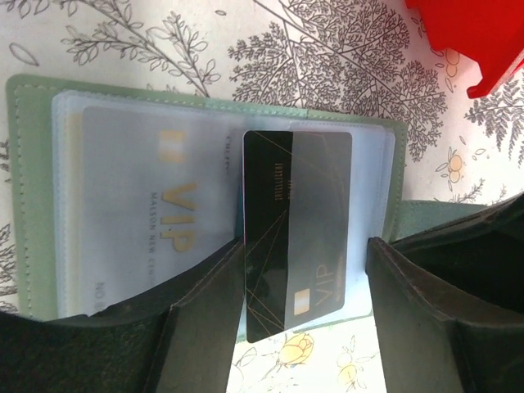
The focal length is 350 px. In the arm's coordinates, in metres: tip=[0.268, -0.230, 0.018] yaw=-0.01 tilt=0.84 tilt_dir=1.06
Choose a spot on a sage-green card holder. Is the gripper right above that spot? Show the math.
Sage-green card holder: pixel (25, 205)
Where the gripper would land: (302, 240)
Gap right in the picture ~ -0.097 m
Gap up in the picture ~ 0.022 m
Picture right, in the arm's axes = (cos(yaw), sin(yaw)) = (cos(-0.01), sin(-0.01)) = (1.000, -0.010)
Picture up, in the arm's axes = (-sin(yaw), cos(yaw)) = (0.010, 1.000)
Move = gap right * picture right + gap up * picture up = -0.097 * (1.000, -0.010) + 0.022 * (0.010, 1.000) = (-0.097, 0.023) m
New position = tip + move = (0.268, -0.230) + (-0.097, 0.023) = (0.171, -0.207) m
Length of the move = sqrt((-0.097)**2 + 0.023**2) = 0.100 m
Lined up (within 0.02 m)? 0.100 >= 0.02, so no
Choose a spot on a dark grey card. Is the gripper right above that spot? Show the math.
Dark grey card: pixel (296, 221)
Where the gripper would land: (302, 240)
Gap right in the picture ~ -0.003 m
Gap up in the picture ~ 0.009 m
Picture right, in the arm's axes = (cos(yaw), sin(yaw)) = (cos(-0.01), sin(-0.01)) = (1.000, -0.010)
Picture up, in the arm's axes = (-sin(yaw), cos(yaw)) = (0.010, 1.000)
Move = gap right * picture right + gap up * picture up = -0.003 * (1.000, -0.010) + 0.009 * (0.010, 1.000) = (-0.003, 0.009) m
New position = tip + move = (0.268, -0.230) + (-0.003, 0.009) = (0.265, -0.221) m
Length of the move = sqrt((-0.003)**2 + 0.009**2) = 0.009 m
Lined up (within 0.02 m)? 0.009 < 0.02, so yes
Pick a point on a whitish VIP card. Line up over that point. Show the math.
Whitish VIP card: pixel (145, 187)
Where the gripper would land: (302, 240)
Gap right in the picture ~ -0.060 m
Gap up in the picture ~ 0.026 m
Picture right, in the arm's axes = (cos(yaw), sin(yaw)) = (cos(-0.01), sin(-0.01)) = (1.000, -0.010)
Picture up, in the arm's axes = (-sin(yaw), cos(yaw)) = (0.010, 1.000)
Move = gap right * picture right + gap up * picture up = -0.060 * (1.000, -0.010) + 0.026 * (0.010, 1.000) = (-0.060, 0.027) m
New position = tip + move = (0.268, -0.230) + (-0.060, 0.027) = (0.208, -0.203) m
Length of the move = sqrt((-0.060)**2 + 0.027**2) = 0.066 m
Lined up to begin with (within 0.02 m)? 0.066 >= 0.02, so no
